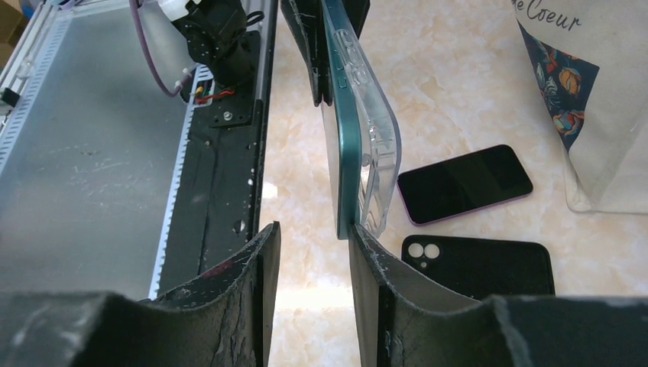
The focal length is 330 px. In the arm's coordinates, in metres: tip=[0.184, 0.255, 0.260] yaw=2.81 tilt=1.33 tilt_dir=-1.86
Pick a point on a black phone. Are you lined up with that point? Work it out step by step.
Black phone: pixel (480, 179)
Where the gripper would land if lowered straight down: (357, 301)
Offset right in the image ≈ 0.153 m
Offset up in the image ≈ 0.133 m
Image right, in the arm's axes = (cos(yaw), sin(yaw)) = (cos(2.81), sin(2.81)) = (-0.946, 0.326)
Image up, in the arm's axes = (-sin(yaw), cos(yaw)) = (-0.326, -0.946)
Move = offset right × image right + offset up × image up = 0.153 × (-0.946, 0.326) + 0.133 × (-0.326, -0.946) = (-0.188, -0.076) m
Goal = tip + move = (0.184, 0.255) + (-0.188, -0.076) = (-0.004, 0.179) m
Distance to move = √((-0.188)² + (-0.076)²) = 0.203 m
Lined up (within 0.02 m)? 0.203 ≥ 0.02, so no
